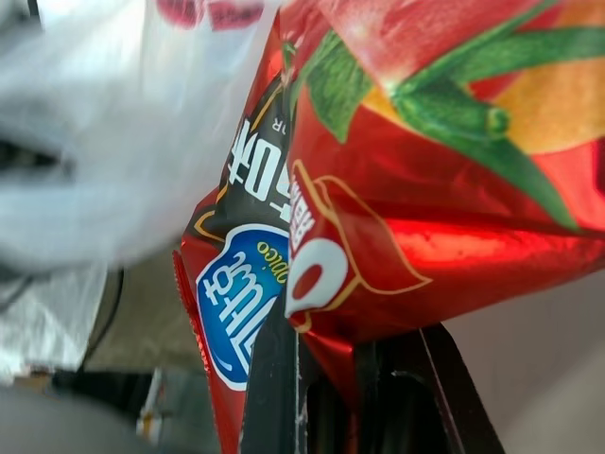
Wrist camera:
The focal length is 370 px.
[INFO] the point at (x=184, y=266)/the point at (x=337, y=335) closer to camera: the point at (x=337, y=335)
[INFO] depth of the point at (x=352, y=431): 62 millimetres
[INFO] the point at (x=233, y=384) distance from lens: 100 millimetres
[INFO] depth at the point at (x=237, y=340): 101 millimetres
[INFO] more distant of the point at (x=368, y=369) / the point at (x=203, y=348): the point at (x=203, y=348)
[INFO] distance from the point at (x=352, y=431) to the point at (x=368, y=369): 11 millimetres
